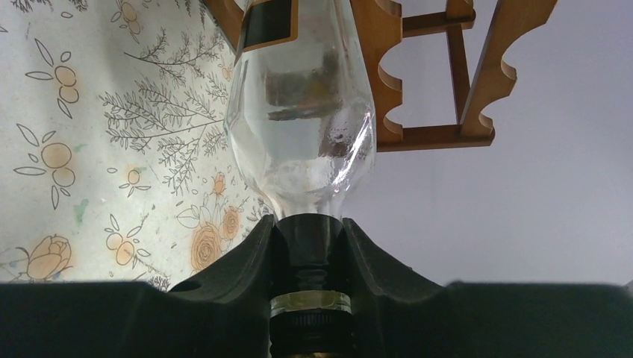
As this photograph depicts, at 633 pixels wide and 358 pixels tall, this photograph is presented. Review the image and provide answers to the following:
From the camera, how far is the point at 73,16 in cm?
14.8

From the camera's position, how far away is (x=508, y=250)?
2.455 ft

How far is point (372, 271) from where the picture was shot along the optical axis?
8.5 cm

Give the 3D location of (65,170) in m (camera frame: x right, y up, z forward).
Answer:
(-0.113, 0.005, 0.141)

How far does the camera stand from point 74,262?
5.66 inches

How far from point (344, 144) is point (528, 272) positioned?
2.701 ft

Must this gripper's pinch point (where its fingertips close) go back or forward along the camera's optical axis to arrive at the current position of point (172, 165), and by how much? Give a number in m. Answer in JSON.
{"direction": "forward", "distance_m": 0.061}

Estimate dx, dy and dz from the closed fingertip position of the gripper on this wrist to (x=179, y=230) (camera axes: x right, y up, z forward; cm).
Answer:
(-9.2, -1.4, 6.7)

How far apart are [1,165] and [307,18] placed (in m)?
0.133

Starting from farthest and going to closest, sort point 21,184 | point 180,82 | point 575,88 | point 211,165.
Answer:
point 575,88, point 211,165, point 180,82, point 21,184

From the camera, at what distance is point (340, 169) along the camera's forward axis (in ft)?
0.422

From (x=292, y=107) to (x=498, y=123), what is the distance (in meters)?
0.699

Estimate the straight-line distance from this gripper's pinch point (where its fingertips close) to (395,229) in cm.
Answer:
67.2

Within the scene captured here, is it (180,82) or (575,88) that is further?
(575,88)

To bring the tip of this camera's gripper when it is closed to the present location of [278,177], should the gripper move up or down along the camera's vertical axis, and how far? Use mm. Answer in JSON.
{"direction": "up", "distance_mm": 21}

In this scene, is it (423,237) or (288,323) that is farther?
(423,237)

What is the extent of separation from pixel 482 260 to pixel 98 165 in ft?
2.668

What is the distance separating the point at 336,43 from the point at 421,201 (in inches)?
26.49

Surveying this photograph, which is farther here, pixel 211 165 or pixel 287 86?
pixel 211 165

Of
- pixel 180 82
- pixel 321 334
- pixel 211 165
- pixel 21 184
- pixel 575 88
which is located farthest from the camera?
pixel 575 88

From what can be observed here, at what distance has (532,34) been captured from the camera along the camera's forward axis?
64.2cm

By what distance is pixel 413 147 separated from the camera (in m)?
0.453

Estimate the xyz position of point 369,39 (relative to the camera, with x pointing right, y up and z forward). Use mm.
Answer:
(45, 124, 277)

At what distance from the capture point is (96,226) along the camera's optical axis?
155 millimetres

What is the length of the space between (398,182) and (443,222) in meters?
0.143

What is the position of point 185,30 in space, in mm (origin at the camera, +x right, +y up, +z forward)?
(-96, 110, 231)

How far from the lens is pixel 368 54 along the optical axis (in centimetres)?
29.3
